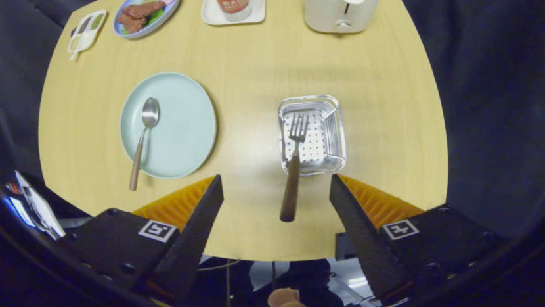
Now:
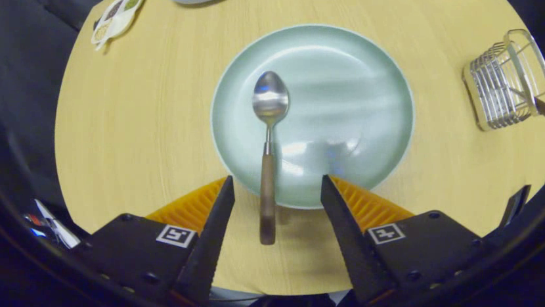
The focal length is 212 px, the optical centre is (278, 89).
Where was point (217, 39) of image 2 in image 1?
[135, 69]
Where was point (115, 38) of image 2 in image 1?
[83, 51]
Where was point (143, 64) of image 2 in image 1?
[97, 78]
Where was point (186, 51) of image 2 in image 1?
[119, 74]
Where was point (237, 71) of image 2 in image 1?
[136, 96]
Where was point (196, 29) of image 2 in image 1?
[127, 58]
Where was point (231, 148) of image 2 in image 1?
[129, 138]
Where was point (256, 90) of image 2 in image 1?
[143, 108]
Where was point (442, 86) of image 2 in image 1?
[259, 122]
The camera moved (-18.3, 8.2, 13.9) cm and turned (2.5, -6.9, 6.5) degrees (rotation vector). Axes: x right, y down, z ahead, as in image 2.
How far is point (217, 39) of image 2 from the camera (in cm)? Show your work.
Same point in image 1: (135, 69)
Lens distortion: too large to triangulate
Depth: about 28.7 cm
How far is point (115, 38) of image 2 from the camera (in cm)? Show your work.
Same point in image 1: (83, 51)
Lens distortion: too large to triangulate
Depth: about 35.5 cm
